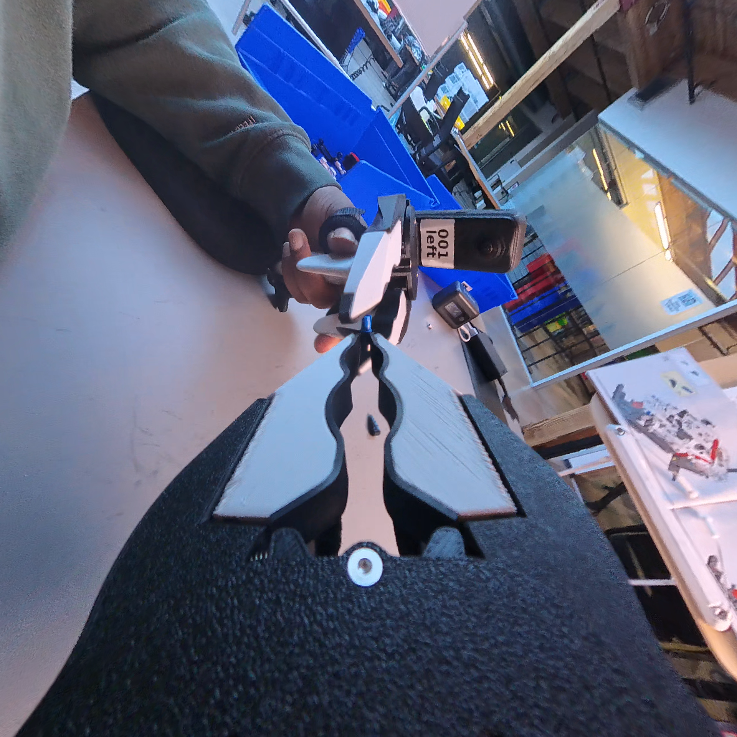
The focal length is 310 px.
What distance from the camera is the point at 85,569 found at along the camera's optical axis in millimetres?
133

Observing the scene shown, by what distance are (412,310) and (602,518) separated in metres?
4.197

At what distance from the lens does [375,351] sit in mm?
126

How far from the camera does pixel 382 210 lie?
188mm

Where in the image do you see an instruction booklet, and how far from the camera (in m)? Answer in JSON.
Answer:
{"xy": [678, 438], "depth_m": 0.387}

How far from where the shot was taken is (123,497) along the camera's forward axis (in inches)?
5.97

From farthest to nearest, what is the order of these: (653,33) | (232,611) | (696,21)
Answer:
(653,33) → (696,21) → (232,611)

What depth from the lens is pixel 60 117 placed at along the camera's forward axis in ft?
0.588

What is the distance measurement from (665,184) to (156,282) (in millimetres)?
5869

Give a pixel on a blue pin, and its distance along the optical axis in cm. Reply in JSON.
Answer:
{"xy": [366, 322], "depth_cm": 14.7}

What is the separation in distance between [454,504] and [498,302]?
79.2cm

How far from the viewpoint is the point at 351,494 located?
25.4 cm

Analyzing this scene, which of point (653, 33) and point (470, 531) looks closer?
point (470, 531)

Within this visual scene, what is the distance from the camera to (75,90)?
23.2 cm

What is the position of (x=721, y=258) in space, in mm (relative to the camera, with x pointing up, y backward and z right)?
(1162, -3256, 3713)

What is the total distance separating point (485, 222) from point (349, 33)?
297.1 cm

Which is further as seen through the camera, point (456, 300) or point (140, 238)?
point (456, 300)

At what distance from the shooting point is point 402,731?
0.120ft

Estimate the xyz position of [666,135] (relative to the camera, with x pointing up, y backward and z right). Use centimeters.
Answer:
(302.8, -401.5, 387.5)
